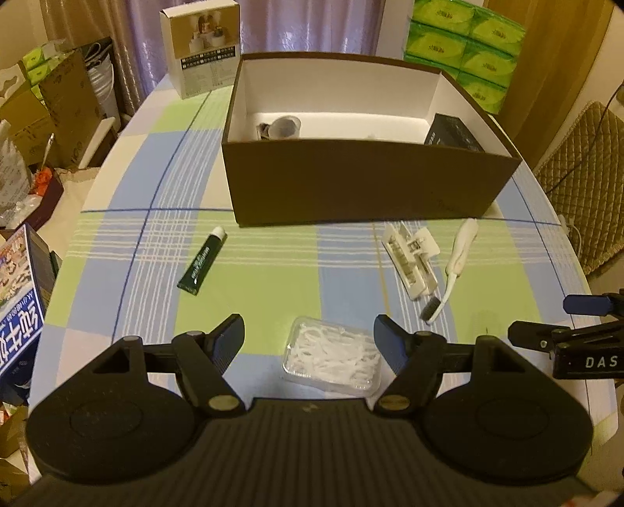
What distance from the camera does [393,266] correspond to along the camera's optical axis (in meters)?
0.32

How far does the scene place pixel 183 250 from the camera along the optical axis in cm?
31.4

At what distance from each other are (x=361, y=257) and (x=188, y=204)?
0.23 metres

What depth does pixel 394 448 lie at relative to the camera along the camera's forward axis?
0.149 feet

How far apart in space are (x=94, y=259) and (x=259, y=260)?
0.714 feet

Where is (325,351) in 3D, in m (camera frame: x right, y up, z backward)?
(0.013, -0.088, -0.238)

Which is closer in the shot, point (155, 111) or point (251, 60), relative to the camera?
point (251, 60)

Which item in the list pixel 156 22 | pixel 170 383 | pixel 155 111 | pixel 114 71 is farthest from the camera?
pixel 114 71

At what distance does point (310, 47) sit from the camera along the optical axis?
1.22m

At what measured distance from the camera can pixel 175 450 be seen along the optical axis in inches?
1.66

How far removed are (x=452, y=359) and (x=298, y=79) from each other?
1.496 feet

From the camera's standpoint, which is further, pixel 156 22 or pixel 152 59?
pixel 152 59

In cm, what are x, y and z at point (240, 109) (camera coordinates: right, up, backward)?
(-9.4, 18.8, -35.4)

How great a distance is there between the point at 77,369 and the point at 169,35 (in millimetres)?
543

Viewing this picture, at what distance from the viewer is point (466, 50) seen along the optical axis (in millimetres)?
454

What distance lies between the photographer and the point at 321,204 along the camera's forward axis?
0.32m

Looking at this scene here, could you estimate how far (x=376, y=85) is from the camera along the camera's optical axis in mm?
429

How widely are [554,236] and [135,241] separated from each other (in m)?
0.64

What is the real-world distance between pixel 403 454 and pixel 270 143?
0.24 metres

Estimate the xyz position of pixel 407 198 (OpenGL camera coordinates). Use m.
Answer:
(0.113, 0.059, -0.321)

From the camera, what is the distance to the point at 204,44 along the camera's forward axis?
1.354ft

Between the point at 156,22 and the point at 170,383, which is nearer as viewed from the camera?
the point at 170,383

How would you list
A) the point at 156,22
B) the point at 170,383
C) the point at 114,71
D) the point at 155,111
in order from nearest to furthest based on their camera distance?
the point at 170,383 < the point at 155,111 < the point at 156,22 < the point at 114,71
